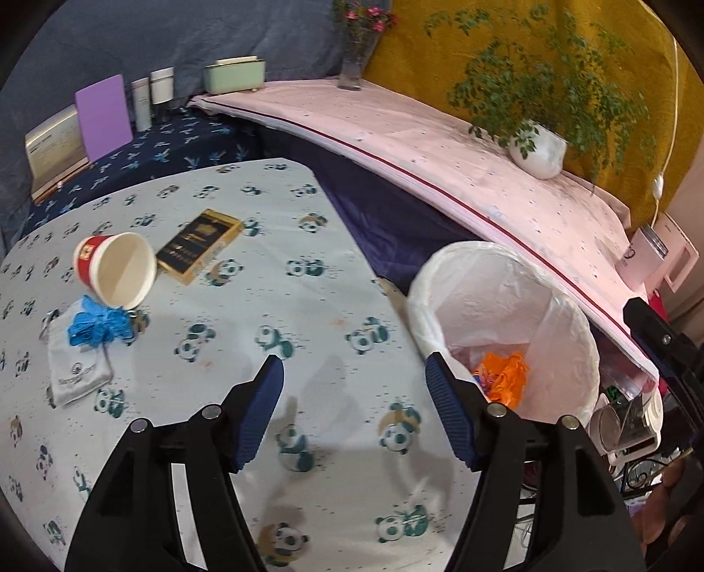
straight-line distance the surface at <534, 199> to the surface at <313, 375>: 50.6 cm
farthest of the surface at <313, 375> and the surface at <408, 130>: The surface at <408, 130>
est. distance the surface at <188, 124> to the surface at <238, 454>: 90.3 cm
